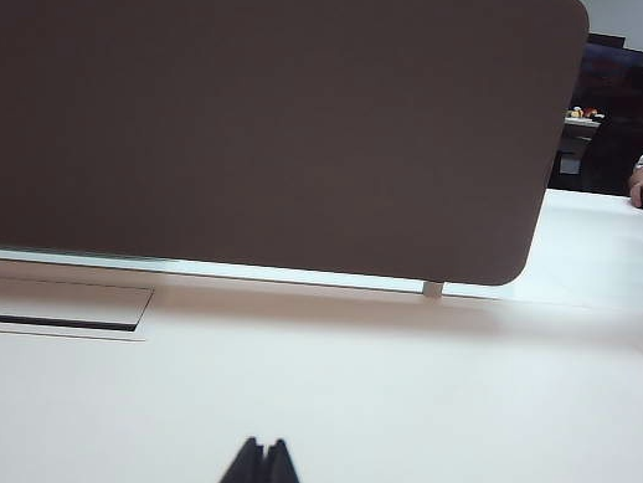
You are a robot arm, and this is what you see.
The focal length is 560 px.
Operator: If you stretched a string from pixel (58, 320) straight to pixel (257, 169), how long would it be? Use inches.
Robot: About 9.3 inches.
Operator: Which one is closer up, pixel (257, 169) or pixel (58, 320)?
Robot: Pixel (58, 320).
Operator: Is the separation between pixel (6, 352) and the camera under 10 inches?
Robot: No.
